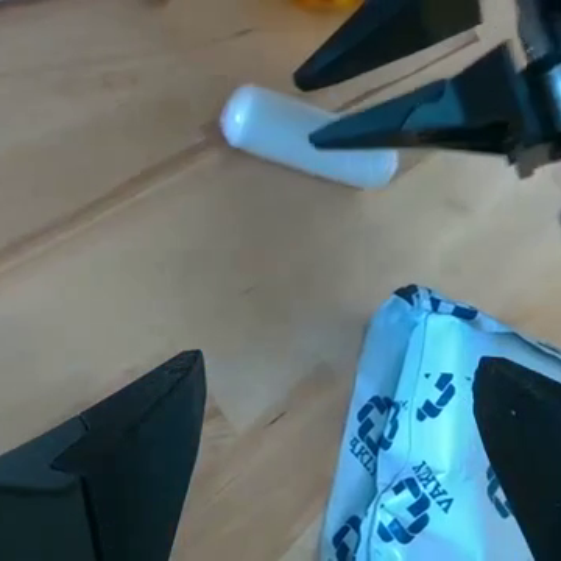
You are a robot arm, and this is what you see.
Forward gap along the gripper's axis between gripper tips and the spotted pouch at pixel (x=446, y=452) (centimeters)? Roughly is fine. Close to 6 cm.
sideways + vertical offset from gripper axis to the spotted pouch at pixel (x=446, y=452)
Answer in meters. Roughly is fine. It's 0.05 m right and 0.07 m down in the gripper's frame.
